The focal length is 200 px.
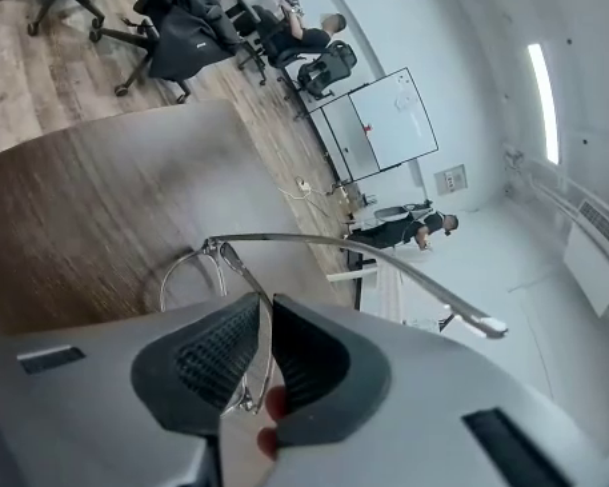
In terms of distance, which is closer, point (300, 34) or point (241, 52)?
point (300, 34)

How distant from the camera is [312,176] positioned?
8.461 feet

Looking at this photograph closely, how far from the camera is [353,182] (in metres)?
3.096

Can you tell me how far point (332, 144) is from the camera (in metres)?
3.230

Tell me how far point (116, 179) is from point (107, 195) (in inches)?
0.54

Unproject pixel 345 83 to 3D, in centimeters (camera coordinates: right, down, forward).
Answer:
(74.6, -240.8, 251.1)

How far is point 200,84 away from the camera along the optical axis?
1041mm

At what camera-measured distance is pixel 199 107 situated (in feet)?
0.508

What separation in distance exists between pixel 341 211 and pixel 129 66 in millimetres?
3306

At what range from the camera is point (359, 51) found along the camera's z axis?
2148 millimetres

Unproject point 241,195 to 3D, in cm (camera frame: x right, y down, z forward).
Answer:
(-6.6, -5.0, 20.1)

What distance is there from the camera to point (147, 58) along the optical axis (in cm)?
54.8

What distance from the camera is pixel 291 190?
6.427 ft

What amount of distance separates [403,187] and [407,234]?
1136 millimetres

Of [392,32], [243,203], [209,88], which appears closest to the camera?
[243,203]

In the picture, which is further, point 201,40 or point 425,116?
point 425,116

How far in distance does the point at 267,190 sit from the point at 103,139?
18.2 cm
